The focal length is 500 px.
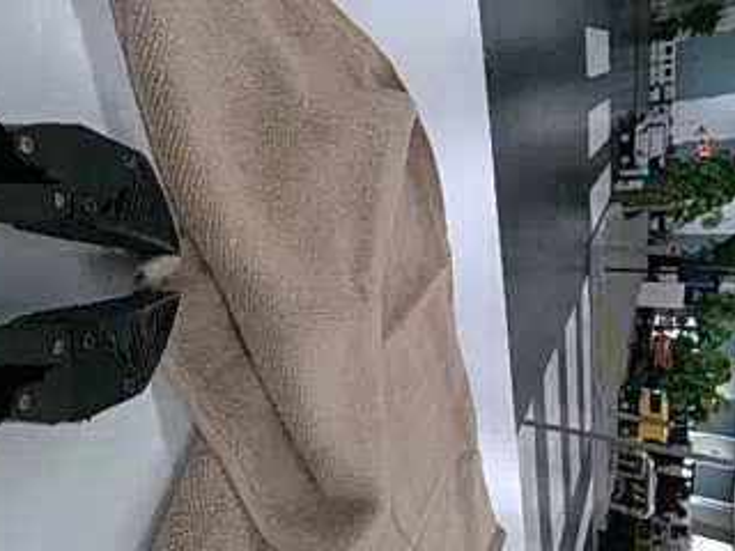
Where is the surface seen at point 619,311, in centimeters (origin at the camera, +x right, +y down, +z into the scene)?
(419.3, 59.4, 847.5)

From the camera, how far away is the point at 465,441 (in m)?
0.47

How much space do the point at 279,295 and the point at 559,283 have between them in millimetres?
5024

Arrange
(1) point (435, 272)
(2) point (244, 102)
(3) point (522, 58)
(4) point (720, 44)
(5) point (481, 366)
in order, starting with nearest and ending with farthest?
(2) point (244, 102)
(1) point (435, 272)
(5) point (481, 366)
(3) point (522, 58)
(4) point (720, 44)

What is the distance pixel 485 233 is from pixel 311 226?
334 mm

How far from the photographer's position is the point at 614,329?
8001 mm

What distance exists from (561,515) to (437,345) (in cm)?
588.5

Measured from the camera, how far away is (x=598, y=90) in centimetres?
653.7

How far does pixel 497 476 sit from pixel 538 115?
395.4cm

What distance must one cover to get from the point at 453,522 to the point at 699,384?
10985 millimetres

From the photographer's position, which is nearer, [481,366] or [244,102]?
[244,102]

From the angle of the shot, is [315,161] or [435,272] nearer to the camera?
[315,161]

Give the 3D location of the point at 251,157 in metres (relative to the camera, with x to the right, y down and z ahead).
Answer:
(-0.054, -0.055, 0.229)

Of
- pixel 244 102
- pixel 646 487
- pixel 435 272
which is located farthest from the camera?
pixel 646 487

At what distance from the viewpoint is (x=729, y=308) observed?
11.76 meters

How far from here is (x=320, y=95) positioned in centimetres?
25.8

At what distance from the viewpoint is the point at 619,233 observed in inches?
308.23

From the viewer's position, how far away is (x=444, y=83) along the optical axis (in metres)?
0.44

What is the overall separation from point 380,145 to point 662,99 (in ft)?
50.45

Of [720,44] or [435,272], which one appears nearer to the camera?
[435,272]

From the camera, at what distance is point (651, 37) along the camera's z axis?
12467 mm

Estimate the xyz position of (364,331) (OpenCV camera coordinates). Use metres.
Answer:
(-0.002, 0.031, 0.276)

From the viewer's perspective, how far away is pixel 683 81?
42.535 ft
